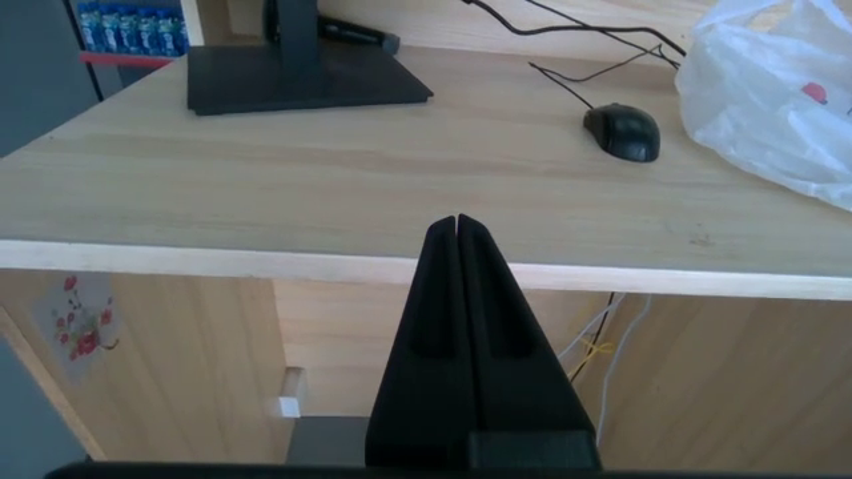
Q1. Could you tell me the width of the black mouse? No need to be exact.
A1. Around 0.07 meters

Q2. Pick the nearer of the bag and the monitor stand.
A2. The bag

Q3. Which would the camera see as farther away: the black mouse or the bottle near (128, 21)?
A3. The bottle

